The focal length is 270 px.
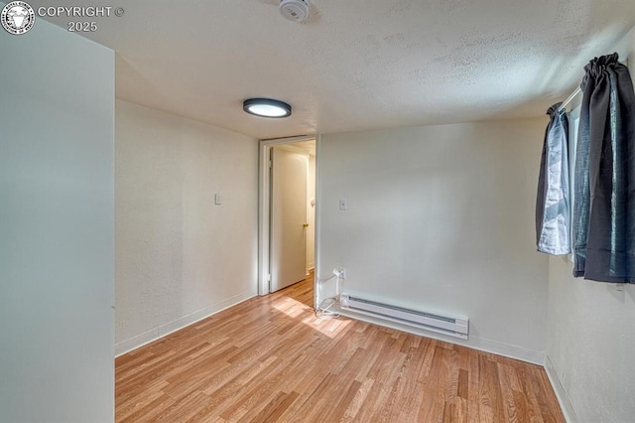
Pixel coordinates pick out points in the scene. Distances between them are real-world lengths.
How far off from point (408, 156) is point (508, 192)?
0.93 meters

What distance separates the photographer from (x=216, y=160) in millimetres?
3023

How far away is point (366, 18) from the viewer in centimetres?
108

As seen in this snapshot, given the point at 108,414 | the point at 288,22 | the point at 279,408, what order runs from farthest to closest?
1. the point at 279,408
2. the point at 108,414
3. the point at 288,22

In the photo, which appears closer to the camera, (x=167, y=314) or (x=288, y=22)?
(x=288, y=22)

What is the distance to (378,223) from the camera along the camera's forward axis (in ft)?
9.64

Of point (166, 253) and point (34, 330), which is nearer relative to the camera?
point (34, 330)

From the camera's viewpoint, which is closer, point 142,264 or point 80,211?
point 80,211

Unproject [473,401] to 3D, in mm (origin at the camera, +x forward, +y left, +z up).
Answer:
(1840, -1061, -1290)

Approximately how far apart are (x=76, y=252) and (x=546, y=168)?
271 cm

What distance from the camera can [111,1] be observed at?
103cm

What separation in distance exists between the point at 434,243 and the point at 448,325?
2.50ft

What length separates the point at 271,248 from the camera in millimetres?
3812

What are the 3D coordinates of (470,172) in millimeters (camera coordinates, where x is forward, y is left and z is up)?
(2510, -1420, 363)

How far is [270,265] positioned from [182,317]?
133cm

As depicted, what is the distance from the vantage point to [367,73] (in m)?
1.57

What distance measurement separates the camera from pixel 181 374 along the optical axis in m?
2.04

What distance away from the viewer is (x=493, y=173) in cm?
242

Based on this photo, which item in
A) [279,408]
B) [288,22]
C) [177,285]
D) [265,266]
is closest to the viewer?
[288,22]

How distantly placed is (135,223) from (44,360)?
135 centimetres

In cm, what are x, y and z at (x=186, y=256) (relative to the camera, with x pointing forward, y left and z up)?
(275, 133, -46)

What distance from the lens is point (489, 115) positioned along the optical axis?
2.27 m

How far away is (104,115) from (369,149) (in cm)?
231
